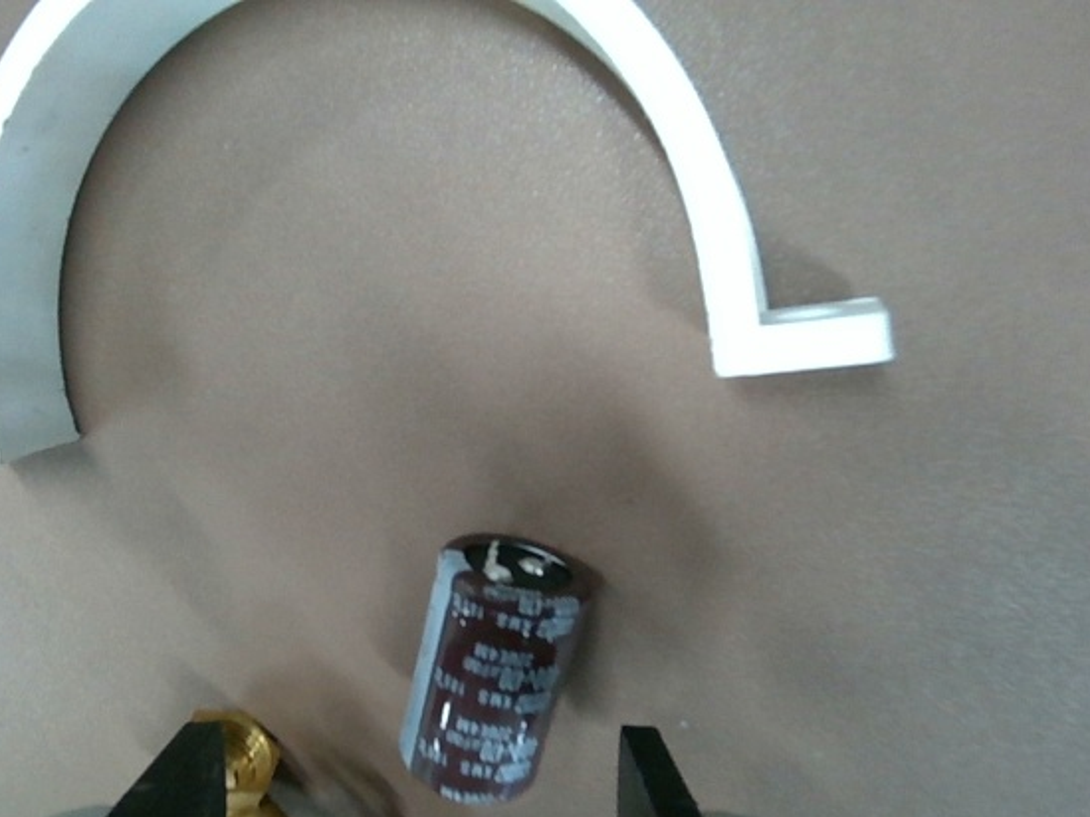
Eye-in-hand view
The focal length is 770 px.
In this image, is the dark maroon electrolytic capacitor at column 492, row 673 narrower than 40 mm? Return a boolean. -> True
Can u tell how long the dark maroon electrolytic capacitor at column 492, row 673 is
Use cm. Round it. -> 5 cm.
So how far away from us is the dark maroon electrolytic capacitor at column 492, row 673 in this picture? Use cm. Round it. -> 14 cm.
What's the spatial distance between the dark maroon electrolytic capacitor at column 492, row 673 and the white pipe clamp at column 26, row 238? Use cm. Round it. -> 13 cm.
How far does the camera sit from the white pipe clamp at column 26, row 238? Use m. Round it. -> 0.16 m.
